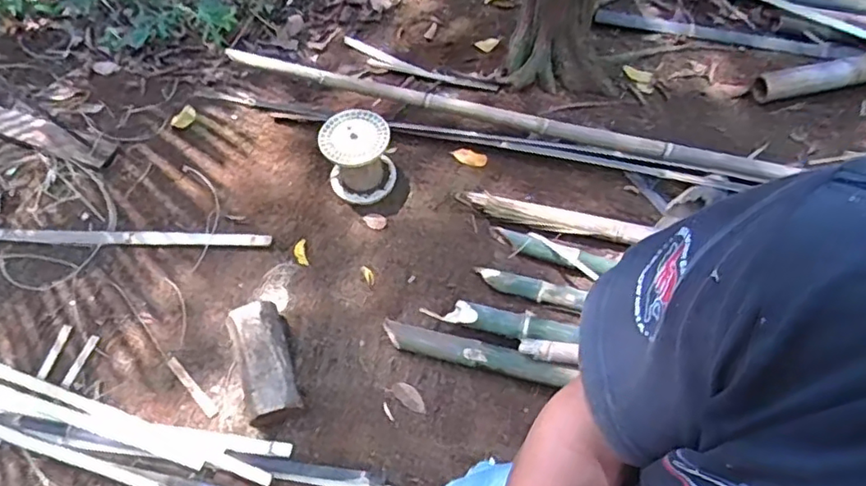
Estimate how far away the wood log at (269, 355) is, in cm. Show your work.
Endpoints: (250, 301), (277, 419)
Real size ~ 31.0 cm
Apparent size = sqrt((277 - 250)**2 + (419 - 301)**2) = 121 px
Focal length ~ 590 px
Depth = focal length * real size / apparent size = 590 * 31.0 / 121 = 151.2 cm
